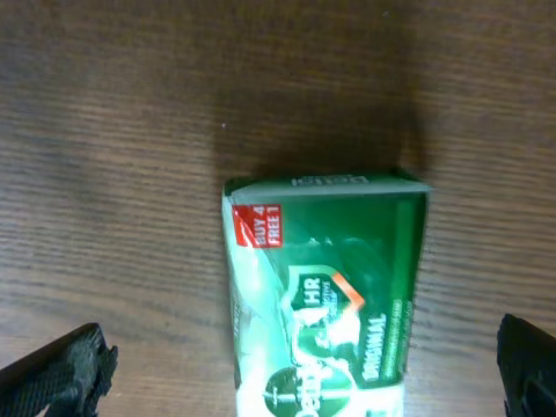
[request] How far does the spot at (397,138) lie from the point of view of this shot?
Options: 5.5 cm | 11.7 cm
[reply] 11.7 cm
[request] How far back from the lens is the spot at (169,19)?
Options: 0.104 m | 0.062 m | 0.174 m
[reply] 0.104 m
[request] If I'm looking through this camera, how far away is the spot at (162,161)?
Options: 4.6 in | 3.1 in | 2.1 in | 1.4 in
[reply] 4.6 in
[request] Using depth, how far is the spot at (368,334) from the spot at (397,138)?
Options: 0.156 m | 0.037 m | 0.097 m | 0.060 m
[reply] 0.060 m
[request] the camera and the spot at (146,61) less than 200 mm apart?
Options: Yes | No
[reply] Yes
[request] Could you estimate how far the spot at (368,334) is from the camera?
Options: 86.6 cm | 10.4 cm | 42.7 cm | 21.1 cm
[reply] 10.4 cm
